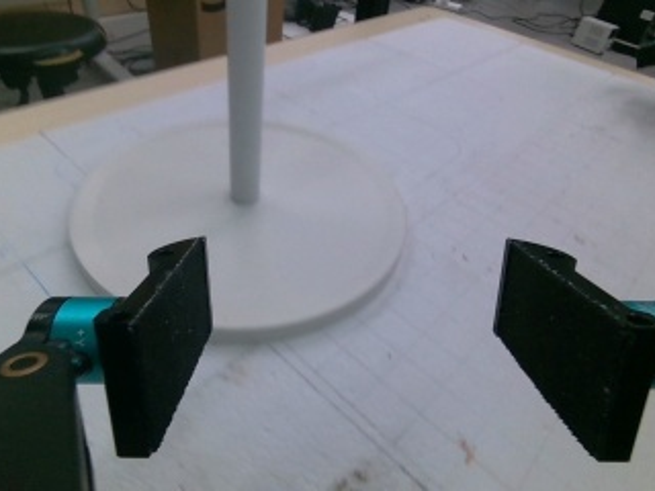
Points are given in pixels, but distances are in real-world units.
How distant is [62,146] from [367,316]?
0.260 metres

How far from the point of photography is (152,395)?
73 millimetres

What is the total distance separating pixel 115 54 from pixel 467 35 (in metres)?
1.904

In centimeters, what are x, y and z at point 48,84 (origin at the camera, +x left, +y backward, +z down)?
(63.6, -98.1, -36.6)

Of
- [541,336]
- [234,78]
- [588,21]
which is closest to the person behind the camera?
[541,336]

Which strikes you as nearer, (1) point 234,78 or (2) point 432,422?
(2) point 432,422

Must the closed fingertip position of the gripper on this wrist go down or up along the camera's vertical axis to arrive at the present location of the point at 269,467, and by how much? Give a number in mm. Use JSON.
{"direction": "down", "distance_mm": 82}

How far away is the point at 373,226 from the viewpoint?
0.917 feet

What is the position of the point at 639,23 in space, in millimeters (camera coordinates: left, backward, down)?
(-1946, -2827, -1388)

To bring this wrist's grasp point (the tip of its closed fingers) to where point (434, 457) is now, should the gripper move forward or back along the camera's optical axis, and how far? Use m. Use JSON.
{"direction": "forward", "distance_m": 0.076}

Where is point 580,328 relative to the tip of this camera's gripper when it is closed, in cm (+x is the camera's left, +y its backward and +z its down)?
(-3.9, 3.4, 0.7)

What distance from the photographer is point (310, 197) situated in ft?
0.967

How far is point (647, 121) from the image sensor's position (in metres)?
0.479

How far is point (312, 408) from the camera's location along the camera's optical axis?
0.651ft

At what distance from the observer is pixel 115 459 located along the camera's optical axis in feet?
0.564

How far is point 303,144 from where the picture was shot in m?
0.343

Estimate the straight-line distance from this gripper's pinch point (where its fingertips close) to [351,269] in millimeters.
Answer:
137

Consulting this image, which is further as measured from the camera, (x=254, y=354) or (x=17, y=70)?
(x=17, y=70)

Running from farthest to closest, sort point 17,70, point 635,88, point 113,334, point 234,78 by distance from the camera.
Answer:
point 17,70 > point 635,88 > point 234,78 > point 113,334

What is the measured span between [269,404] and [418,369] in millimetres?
75

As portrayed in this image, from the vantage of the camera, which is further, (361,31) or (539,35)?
(539,35)

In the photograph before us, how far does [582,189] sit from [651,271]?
0.297 feet

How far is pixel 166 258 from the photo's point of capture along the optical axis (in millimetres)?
89

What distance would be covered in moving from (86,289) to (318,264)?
124 millimetres

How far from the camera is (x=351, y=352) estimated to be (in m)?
0.223

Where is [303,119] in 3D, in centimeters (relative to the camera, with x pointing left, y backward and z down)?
(2.1, -39.6, -11.2)

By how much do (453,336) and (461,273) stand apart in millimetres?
51
